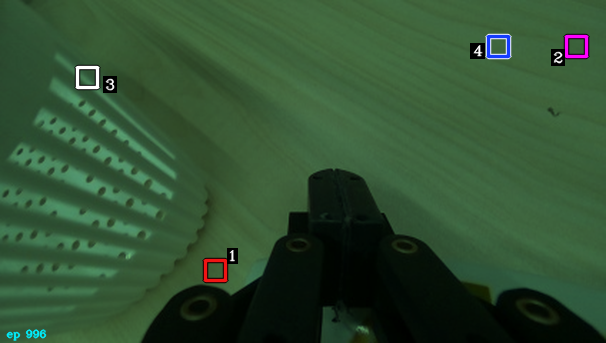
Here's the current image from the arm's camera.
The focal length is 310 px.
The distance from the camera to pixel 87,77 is 3.0 inches.
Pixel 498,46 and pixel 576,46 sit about 1.2 inches from each other.
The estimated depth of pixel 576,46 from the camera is 5.4 inches.
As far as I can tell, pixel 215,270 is 5.1 inches from the camera.
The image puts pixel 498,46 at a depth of 5.7 inches.
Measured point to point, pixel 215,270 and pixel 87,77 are 3.3 inches apart.
